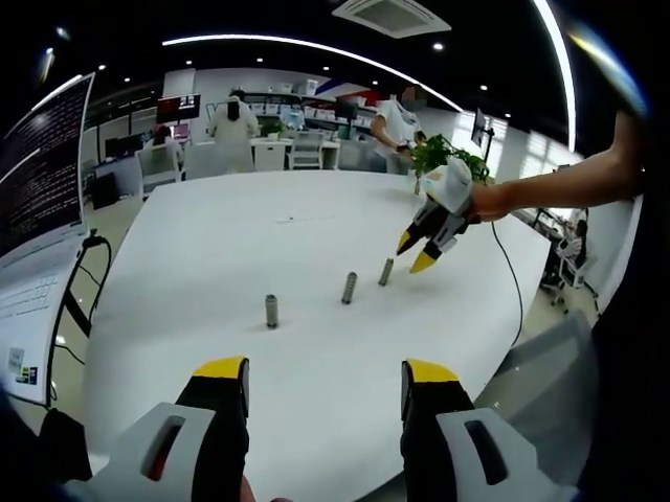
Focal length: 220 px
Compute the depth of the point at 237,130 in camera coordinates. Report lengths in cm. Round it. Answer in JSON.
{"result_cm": 196}
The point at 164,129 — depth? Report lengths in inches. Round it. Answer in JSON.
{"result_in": 65}
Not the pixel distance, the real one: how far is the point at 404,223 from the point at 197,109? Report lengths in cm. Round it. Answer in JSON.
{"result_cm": 323}
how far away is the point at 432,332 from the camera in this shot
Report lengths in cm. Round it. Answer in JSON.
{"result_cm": 32}
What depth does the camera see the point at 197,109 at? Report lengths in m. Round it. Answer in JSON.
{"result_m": 2.13}
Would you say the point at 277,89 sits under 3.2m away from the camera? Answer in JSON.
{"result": false}
